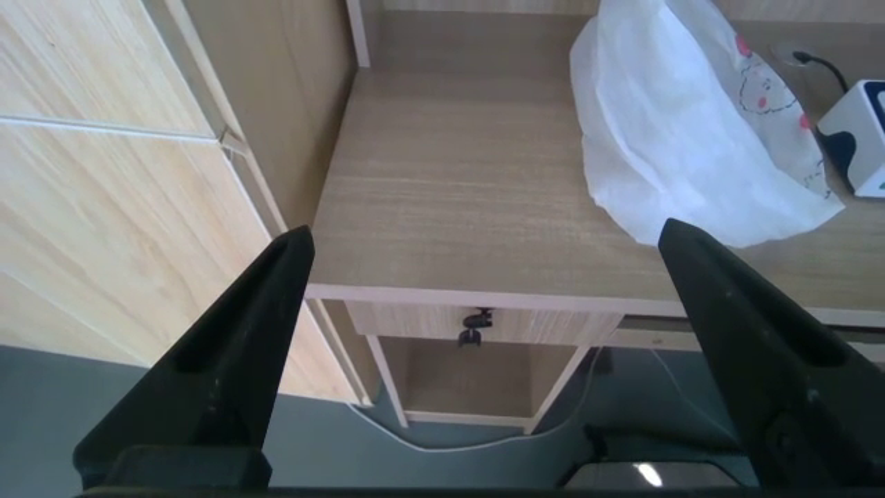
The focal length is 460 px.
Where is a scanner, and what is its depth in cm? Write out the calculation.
Position in the image: (856, 132)
Edge pixels: (851, 87), (851, 190)
Size in pixels = 190 - 87 = 103 px
Physical size ≈ 10.6 cm
Distance from the camera = focal length * physical size / size in pixels = 460 * 10.6 / 103 = 47.3 cm
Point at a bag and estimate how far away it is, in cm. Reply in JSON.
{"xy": [692, 125], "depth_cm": 37.8}
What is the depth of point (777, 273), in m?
0.414
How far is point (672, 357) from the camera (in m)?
1.089
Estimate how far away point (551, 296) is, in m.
0.400
